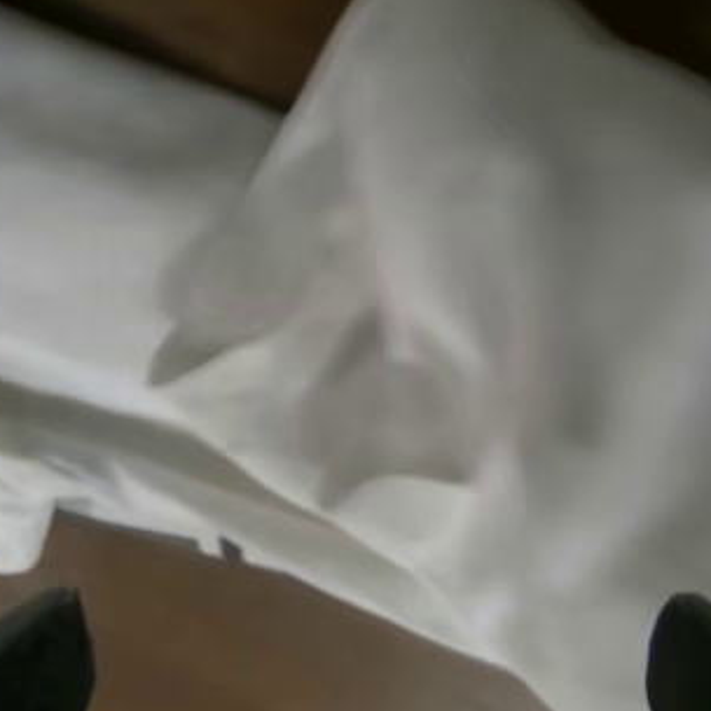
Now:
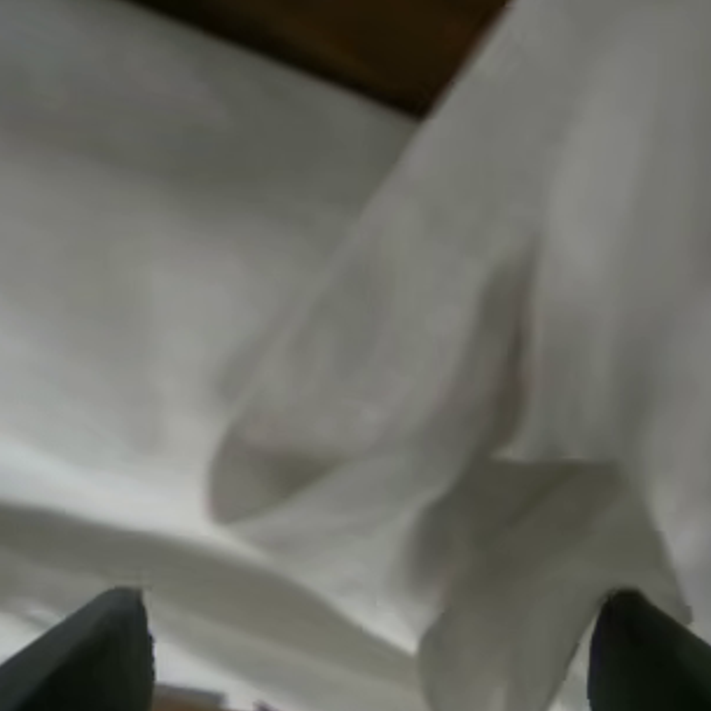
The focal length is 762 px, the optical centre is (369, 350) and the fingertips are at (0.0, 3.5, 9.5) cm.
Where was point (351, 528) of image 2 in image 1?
[238, 398]
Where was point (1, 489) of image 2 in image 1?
[35, 382]
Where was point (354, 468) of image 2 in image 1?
[240, 352]
